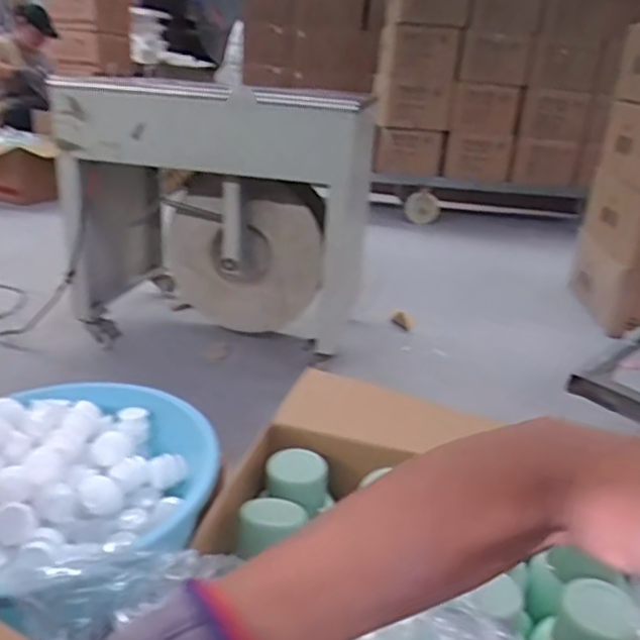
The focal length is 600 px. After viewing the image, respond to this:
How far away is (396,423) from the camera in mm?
1096

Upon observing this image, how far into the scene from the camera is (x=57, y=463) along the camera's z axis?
72.0 centimetres

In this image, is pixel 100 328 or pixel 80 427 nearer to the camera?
pixel 80 427

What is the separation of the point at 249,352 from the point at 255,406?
0.185 m

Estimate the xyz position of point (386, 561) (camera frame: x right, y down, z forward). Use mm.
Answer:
(30, 110, 272)

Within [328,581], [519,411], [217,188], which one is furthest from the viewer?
[519,411]

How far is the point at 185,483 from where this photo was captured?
0.780 m

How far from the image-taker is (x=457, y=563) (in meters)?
0.283

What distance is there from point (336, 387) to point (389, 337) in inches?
35.50

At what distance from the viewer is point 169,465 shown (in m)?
0.776

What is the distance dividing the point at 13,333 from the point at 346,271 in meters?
0.994

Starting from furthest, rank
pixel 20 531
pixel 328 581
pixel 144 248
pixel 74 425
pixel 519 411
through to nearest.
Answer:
pixel 144 248
pixel 519 411
pixel 74 425
pixel 20 531
pixel 328 581

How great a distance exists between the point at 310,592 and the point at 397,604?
0.046 m

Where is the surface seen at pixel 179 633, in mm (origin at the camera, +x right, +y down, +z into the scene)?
(-55, 123, 234)

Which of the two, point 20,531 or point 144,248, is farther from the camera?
point 144,248

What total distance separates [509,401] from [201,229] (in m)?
1.133

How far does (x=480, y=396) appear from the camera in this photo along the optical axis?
1857 millimetres

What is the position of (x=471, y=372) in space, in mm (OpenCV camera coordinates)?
(478, 167, 1883)

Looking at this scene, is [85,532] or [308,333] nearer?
[85,532]

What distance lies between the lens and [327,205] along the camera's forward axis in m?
1.695

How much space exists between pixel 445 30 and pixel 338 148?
119.4cm

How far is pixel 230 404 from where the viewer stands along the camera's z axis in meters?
1.703

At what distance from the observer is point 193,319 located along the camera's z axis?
1.934 m
